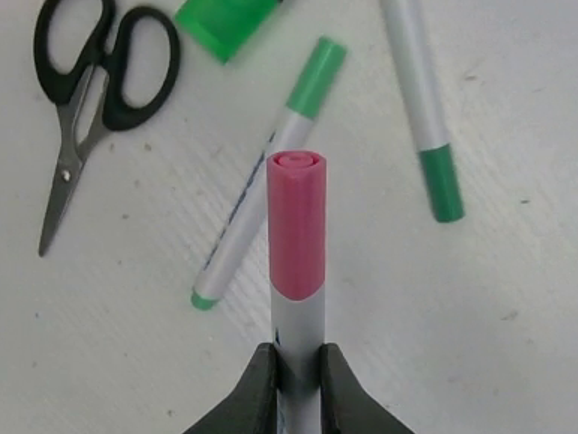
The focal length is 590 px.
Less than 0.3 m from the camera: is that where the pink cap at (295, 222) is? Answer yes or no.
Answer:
yes
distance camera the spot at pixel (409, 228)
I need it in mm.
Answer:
about 246 mm
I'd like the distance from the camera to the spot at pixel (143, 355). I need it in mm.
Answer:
about 267 mm
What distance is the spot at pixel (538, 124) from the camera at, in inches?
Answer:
about 9.2 in
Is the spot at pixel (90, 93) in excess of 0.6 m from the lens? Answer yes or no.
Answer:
no
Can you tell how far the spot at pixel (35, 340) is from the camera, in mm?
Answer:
about 271 mm
